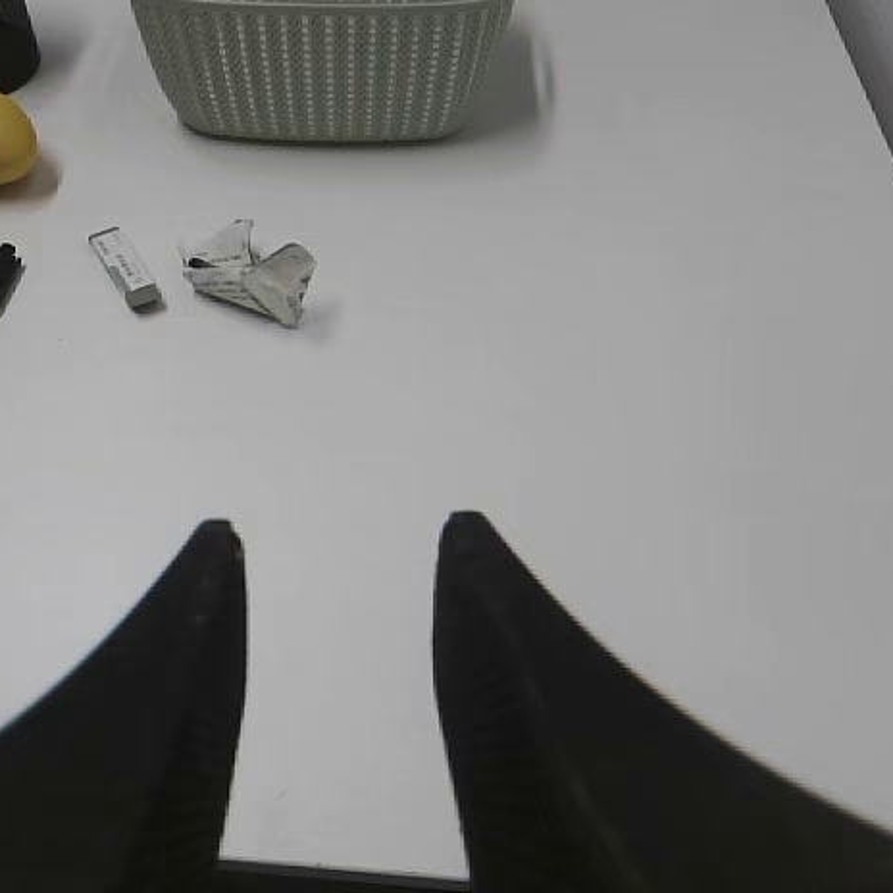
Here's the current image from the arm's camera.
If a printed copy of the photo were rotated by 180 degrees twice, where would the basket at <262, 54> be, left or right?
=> left
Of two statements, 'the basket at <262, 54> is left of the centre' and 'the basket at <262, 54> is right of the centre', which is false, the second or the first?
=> the second
